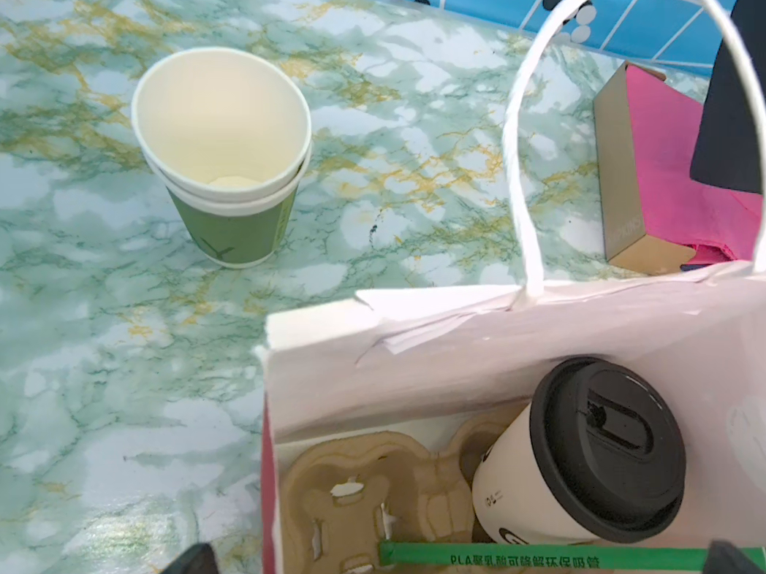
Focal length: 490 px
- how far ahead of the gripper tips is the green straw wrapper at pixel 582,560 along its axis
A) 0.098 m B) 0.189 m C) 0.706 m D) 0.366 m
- A
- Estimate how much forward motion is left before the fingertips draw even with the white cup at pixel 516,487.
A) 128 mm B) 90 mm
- A
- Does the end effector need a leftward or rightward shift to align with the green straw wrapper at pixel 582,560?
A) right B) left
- A
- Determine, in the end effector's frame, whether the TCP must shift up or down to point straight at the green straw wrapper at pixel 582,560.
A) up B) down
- B
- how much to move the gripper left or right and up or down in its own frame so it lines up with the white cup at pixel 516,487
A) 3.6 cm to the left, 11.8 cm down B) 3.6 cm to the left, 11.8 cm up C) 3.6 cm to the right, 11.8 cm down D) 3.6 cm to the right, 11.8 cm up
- C
